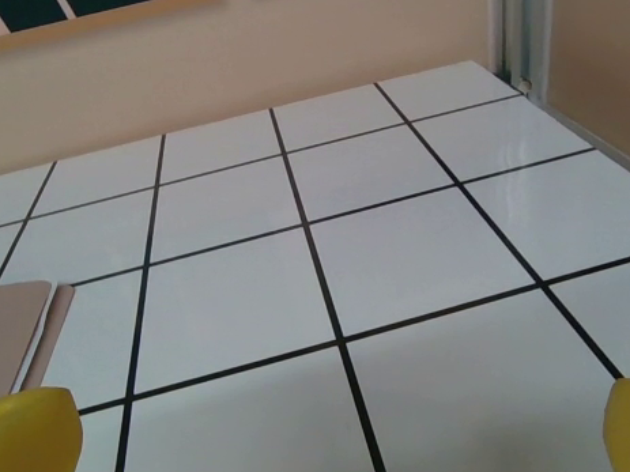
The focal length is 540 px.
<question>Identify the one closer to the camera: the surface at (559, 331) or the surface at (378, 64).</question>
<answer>The surface at (559, 331).</answer>
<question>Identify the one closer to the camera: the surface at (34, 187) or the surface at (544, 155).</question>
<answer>The surface at (544, 155).</answer>
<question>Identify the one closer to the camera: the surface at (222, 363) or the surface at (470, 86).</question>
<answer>The surface at (222, 363).</answer>
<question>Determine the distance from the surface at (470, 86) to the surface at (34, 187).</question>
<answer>37.7 centimeters.</answer>
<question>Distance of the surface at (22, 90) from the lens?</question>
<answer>45.3 centimeters.</answer>
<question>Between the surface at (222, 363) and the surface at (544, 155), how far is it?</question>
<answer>24.2 centimeters.</answer>
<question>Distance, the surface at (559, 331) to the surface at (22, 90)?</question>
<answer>44.9 centimeters.</answer>
